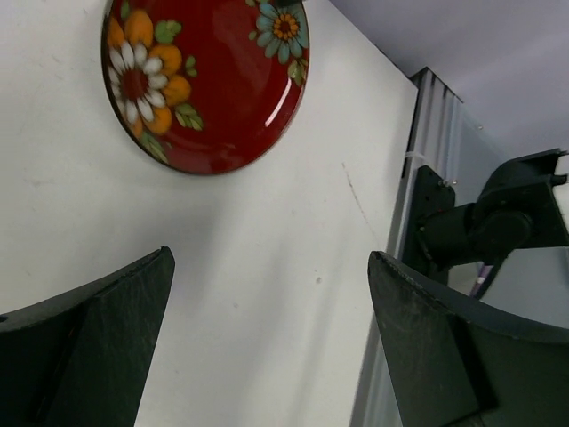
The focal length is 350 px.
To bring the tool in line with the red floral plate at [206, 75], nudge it left.
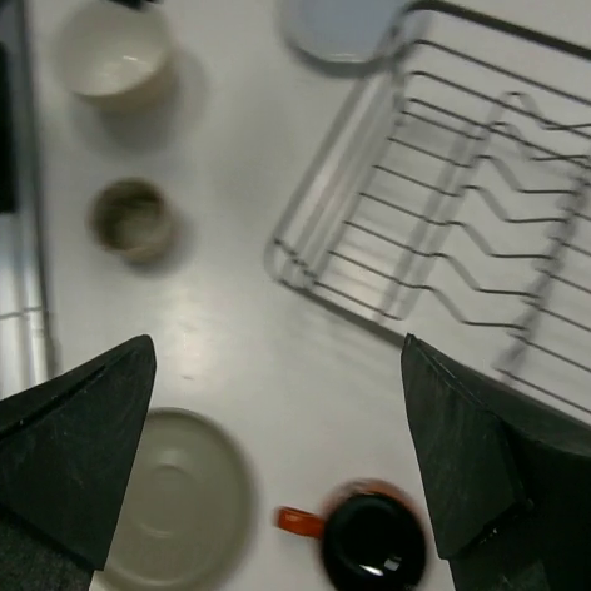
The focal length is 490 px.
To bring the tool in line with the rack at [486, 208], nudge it right.
